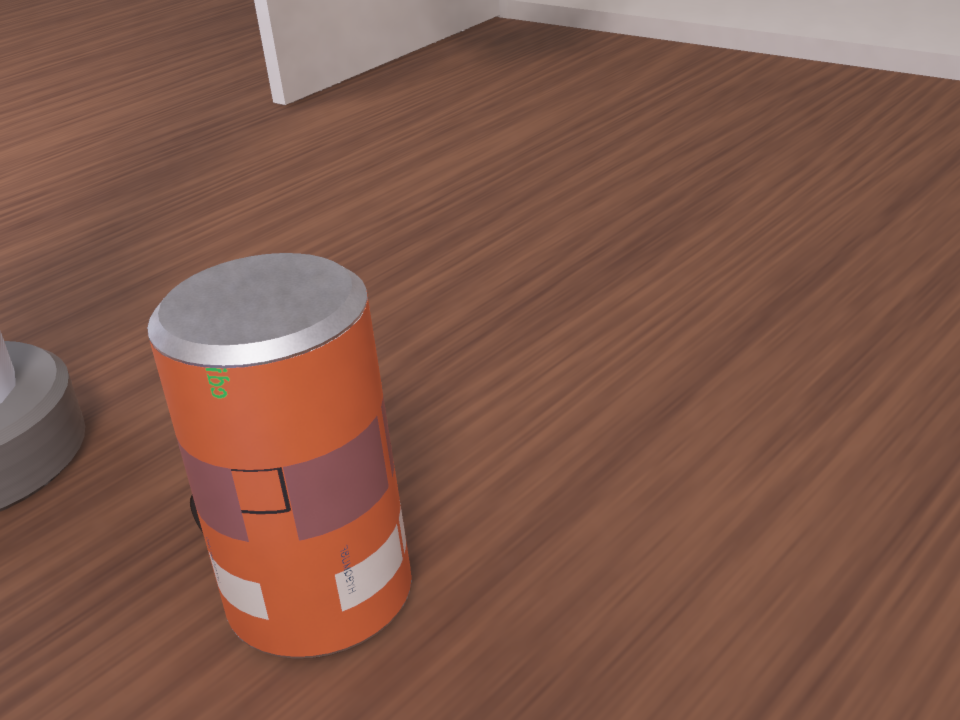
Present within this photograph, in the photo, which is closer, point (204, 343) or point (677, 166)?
point (204, 343)

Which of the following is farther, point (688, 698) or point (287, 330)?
point (688, 698)

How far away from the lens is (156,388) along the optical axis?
0.532 meters

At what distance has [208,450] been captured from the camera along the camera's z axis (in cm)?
32.9

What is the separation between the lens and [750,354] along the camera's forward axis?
512 millimetres

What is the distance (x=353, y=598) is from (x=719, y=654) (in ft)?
0.392

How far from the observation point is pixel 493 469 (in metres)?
0.454

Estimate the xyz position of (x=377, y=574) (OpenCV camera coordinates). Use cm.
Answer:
(-3.4, 7.0, 36.5)

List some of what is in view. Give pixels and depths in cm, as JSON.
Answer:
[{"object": "can", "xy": [286, 449], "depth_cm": 32.5}]

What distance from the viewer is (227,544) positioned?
0.350m

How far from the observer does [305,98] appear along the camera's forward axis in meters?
0.897

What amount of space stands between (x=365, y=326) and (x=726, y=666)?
0.157m

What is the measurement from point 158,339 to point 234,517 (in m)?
0.060

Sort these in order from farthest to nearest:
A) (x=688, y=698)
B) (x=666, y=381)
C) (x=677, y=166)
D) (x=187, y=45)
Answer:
(x=187, y=45) → (x=677, y=166) → (x=666, y=381) → (x=688, y=698)

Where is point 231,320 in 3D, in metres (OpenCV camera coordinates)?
(-0.072, -0.011, 0.323)

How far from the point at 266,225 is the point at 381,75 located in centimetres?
29.6

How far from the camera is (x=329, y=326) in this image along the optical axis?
319 millimetres

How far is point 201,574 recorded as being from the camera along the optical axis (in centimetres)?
41.5
